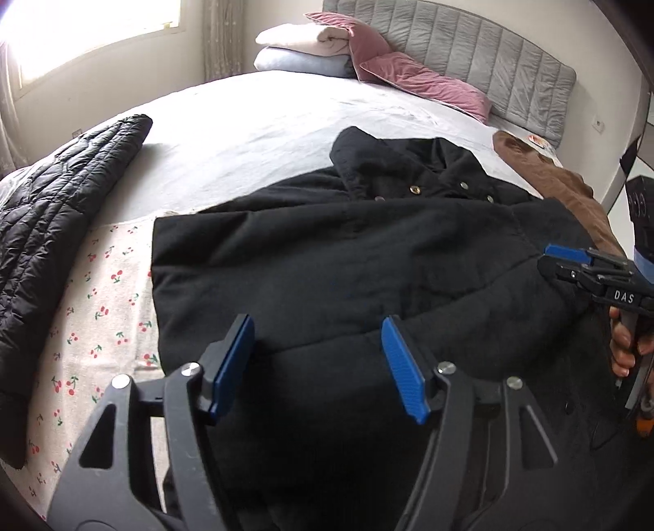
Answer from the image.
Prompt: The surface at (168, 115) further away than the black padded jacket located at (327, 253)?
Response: Yes.

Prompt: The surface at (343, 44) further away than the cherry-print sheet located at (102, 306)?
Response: Yes.

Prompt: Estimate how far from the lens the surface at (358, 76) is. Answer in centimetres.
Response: About 100.9 cm.

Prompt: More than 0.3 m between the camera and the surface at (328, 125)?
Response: Yes.

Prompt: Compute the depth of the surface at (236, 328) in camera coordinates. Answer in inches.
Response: About 3.9 in.

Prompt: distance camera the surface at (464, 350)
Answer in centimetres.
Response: About 11.4 cm.

